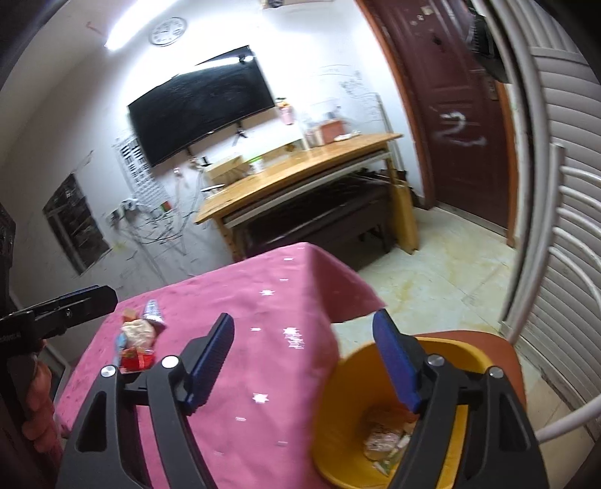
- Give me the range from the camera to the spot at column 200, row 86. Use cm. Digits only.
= 112.2
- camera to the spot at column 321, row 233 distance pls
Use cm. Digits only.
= 118.5
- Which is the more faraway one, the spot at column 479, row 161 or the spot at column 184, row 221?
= spot at column 184, row 221
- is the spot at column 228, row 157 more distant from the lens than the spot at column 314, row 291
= yes
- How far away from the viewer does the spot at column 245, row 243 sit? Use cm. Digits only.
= 122.0
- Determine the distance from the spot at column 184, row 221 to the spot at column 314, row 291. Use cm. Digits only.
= 155.4
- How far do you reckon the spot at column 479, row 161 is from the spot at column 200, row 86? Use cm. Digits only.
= 188.4
